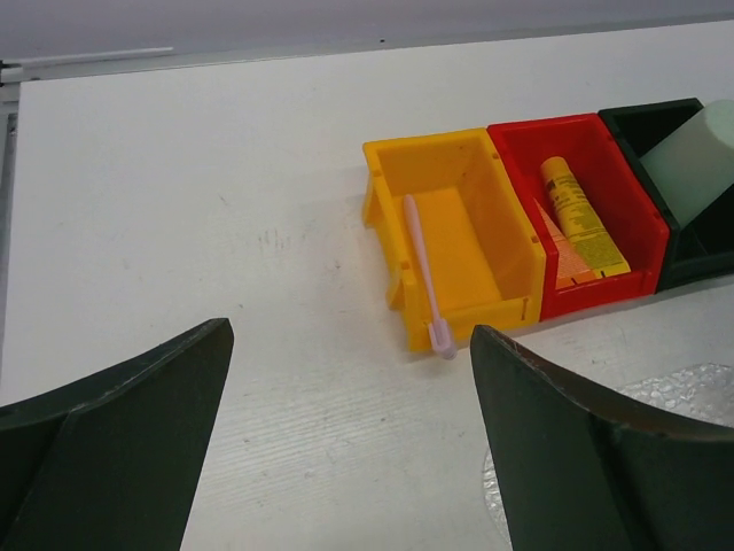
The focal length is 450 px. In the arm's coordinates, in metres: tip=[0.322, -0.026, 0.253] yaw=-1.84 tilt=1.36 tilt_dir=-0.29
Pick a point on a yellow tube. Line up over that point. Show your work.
Yellow tube: at (584, 219)
Spot straight below the gripper: (330, 436)
Error right in the picture ≈ 0.230 m
Error up in the picture ≈ 0.195 m
Picture right, in the arm's axes = (cos(yaw), sin(yaw)) = (cos(-1.84), sin(-1.84)) = (-0.266, -0.964)
Picture up, in the arm's axes = (-sin(yaw), cos(yaw)) = (0.964, -0.266)
Move = error right × picture right + error up × picture up = 0.230 × (-0.266, -0.964) + 0.195 × (0.964, -0.266) = (0.127, -0.274) m
Target = tip + move = (0.322, -0.026) + (0.127, -0.274) = (0.449, -0.300) m
Length of the move = √(0.127² + (-0.274)²) = 0.302 m
Lined up already (within 0.02 m)? 0.302 ≥ 0.02, so no
